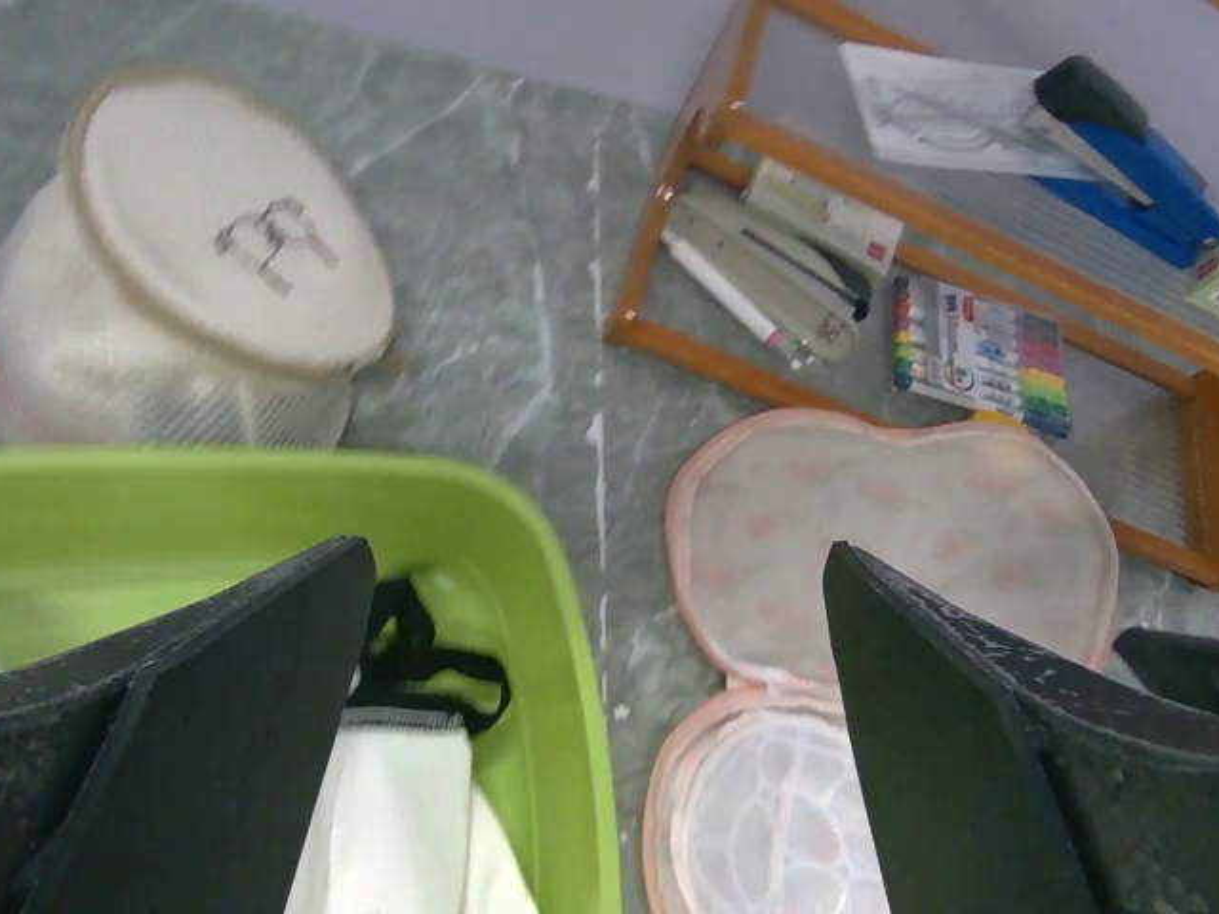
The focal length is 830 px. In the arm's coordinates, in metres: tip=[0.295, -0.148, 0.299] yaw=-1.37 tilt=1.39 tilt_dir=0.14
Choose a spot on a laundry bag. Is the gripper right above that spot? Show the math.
Laundry bag: at (179, 324)
Spot straight below the gripper: (436, 750)
Error right in the image ≈ -0.127 m
Error up in the image ≈ 0.144 m
Image right, in the arm's axes = (cos(yaw), sin(yaw)) = (cos(-1.37), sin(-1.37)) = (0.199, -0.980)
Image up, in the arm's axes = (-sin(yaw), cos(yaw)) = (0.980, 0.199)
Move = error right * image right + error up * image up = -0.127 * (0.199, -0.980) + 0.144 * (0.980, 0.199) = (0.116, 0.153) m
New position = tip + move = (0.295, -0.148) + (0.116, 0.153) = (0.411, 0.005) m
Length of the move = sqrt(0.116^2 + 0.153^2) = 0.192 m
Lined up (within 0.02 m)? 0.192 >= 0.02, so no
